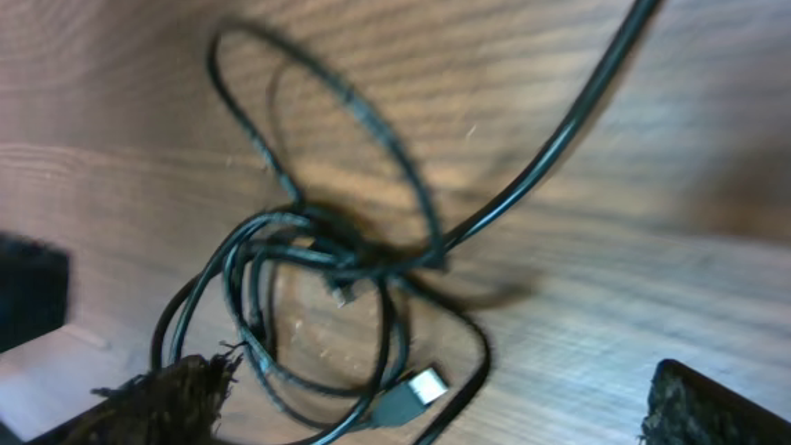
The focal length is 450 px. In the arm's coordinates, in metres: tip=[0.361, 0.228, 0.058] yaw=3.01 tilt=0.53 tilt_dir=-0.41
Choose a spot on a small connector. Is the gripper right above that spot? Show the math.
Small connector: pixel (401, 405)
Spot straight below the gripper: (538, 271)
Offset right in the picture ≈ -0.056 m
Offset up in the picture ≈ -0.075 m
Picture right, in the arm's axes = (cos(yaw), sin(yaw)) = (cos(3.01), sin(3.01)) = (-0.991, 0.131)
Picture up, in the arm's axes = (-sin(yaw), cos(yaw)) = (-0.131, -0.991)
Move = offset right * picture right + offset up * picture up = -0.056 * (-0.991, 0.131) + (-0.075) * (-0.131, -0.991) = (0.065, 0.067) m
New position = tip + move = (0.361, 0.228) + (0.065, 0.067) = (0.426, 0.295) m
Length of the move = sqrt(0.065^2 + 0.067^2) = 0.093 m
Lined up (within 0.02 m)? 0.093 >= 0.02, so no
